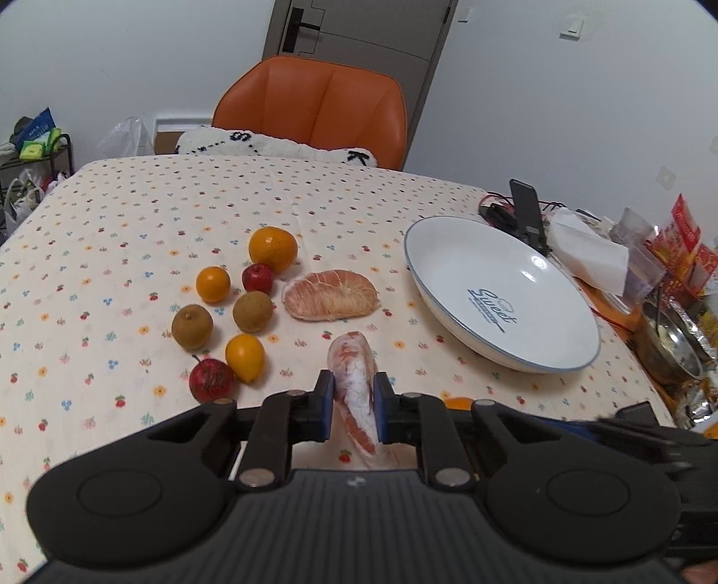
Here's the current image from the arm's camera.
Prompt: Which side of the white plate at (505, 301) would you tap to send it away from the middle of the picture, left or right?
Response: Left

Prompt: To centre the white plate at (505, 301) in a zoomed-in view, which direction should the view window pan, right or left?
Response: Right

